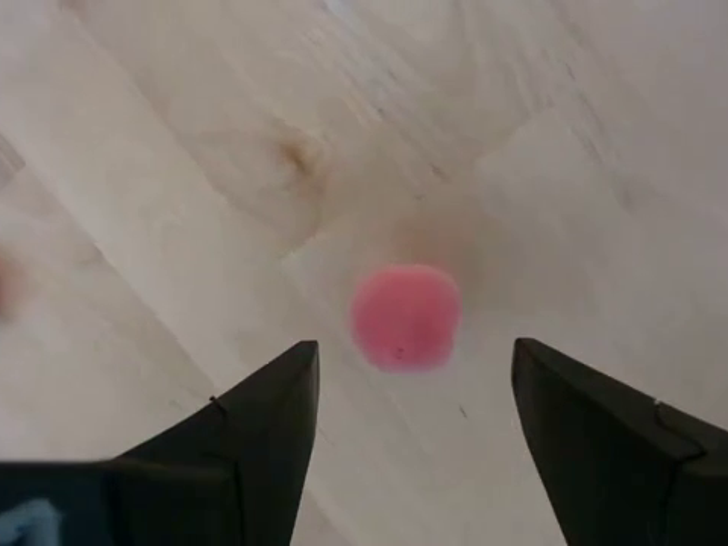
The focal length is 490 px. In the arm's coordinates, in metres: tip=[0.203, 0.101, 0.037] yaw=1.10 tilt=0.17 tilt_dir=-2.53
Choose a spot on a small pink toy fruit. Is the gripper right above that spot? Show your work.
Small pink toy fruit: pixel (407, 298)
Going straight down, the gripper lands at: (422, 306)
Error right in the picture ~ -0.004 m
Error up in the picture ~ 0.002 m
Picture right, in the arm's axes = (cos(yaw), sin(yaw)) = (cos(1.10), sin(1.10)) = (0.454, 0.891)
Picture up, in the arm's axes = (-sin(yaw), cos(yaw)) = (-0.891, 0.454)
Move = error right * picture right + error up * picture up = -0.004 * (0.454, 0.891) + 0.002 * (-0.891, 0.454) = (-0.004, -0.003) m
Target = tip + move = (0.203, 0.101) + (-0.004, -0.003) = (0.199, 0.098) m
Length of the move = sqrt((-0.004)**2 + (-0.003)**2) = 0.005 m
Lined up (within 0.02 m)? 0.005 < 0.02, so yes
